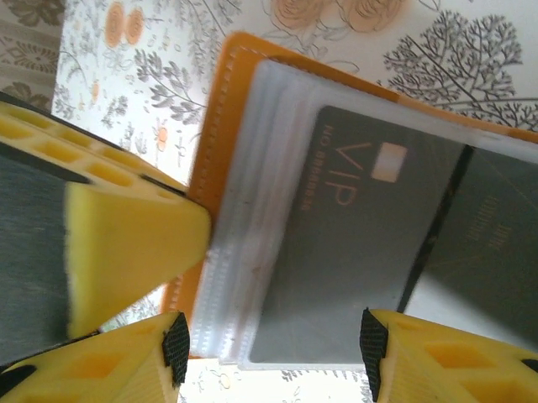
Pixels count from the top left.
Reaching the dark VIP credit card located at <376, 175> means the fingers travel 2.9 cm right, 3.9 cm up and 1.9 cm forward.
